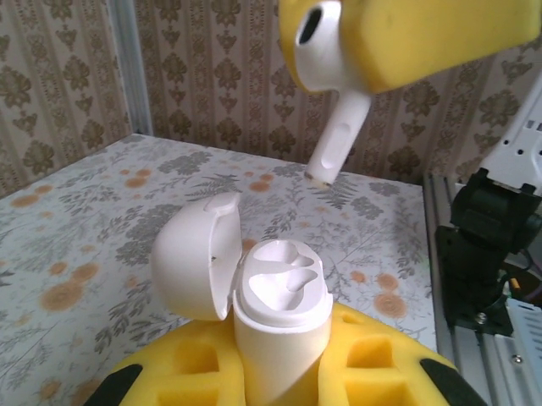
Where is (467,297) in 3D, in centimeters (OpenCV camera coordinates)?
(24.1, 11.7, 40.7)

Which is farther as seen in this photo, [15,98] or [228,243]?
[15,98]

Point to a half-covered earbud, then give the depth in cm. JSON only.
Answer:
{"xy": [340, 127], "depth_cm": 6.4}

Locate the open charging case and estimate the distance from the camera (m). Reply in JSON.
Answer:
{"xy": [282, 334], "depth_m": 0.063}

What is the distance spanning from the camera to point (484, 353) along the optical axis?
1.181 ft

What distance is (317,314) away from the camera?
0.215 ft

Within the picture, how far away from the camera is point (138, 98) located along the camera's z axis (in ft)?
2.79

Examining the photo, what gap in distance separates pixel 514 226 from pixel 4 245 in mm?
657

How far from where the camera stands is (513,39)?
6.0cm

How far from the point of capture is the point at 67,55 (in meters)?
0.67

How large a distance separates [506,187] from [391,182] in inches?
12.70

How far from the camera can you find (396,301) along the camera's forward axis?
41.4cm

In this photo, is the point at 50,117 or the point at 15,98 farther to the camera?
the point at 50,117

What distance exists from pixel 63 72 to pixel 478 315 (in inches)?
32.86

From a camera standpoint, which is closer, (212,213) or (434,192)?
(212,213)

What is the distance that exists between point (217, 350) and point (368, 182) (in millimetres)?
647

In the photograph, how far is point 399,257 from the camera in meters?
0.48

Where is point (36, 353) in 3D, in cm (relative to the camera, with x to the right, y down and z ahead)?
(-24.2, 15.3, 33.3)

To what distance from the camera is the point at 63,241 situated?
48.1 centimetres
